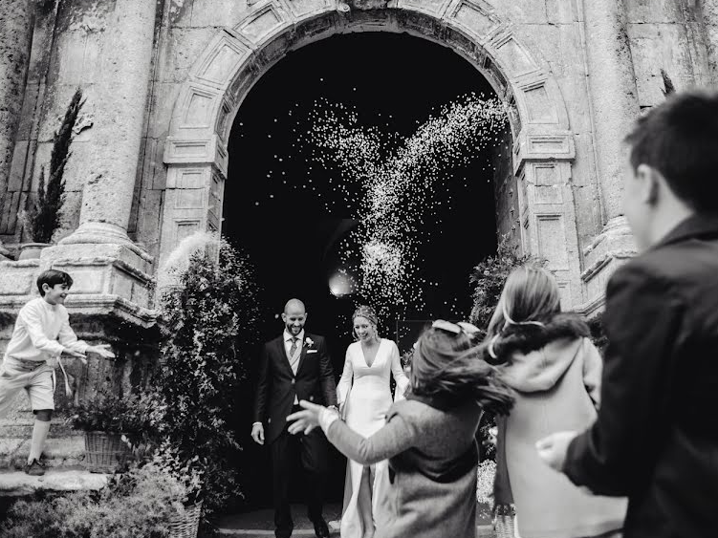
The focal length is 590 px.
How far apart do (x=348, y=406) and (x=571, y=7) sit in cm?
583

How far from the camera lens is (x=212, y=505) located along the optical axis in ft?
17.4

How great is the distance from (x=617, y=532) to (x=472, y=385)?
2.30 feet

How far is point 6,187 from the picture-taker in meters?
7.16

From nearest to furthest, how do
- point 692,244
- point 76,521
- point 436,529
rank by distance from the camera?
1. point 692,244
2. point 436,529
3. point 76,521

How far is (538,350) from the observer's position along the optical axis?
2.24 m

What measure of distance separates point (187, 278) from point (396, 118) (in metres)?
6.90

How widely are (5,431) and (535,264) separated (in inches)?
214

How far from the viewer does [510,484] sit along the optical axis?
234 cm

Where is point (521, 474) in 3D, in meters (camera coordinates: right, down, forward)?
(0.61, 0.77, 2.18)

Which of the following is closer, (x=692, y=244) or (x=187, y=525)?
(x=692, y=244)

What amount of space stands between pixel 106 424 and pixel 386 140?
880cm

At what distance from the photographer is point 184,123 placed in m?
7.28

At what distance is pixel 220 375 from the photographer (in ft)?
18.4

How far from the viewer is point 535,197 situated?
6.88 metres

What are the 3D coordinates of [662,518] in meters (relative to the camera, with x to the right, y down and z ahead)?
(0.57, 0.47, 1.09)

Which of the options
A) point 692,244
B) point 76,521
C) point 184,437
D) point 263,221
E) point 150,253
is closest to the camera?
point 692,244

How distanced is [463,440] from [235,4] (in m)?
7.05

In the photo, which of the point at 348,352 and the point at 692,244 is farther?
the point at 348,352

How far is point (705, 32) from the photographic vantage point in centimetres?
739

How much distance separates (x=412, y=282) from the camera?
567 inches

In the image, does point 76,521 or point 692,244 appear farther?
point 76,521

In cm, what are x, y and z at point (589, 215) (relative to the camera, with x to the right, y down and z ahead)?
(269, -62, 681)
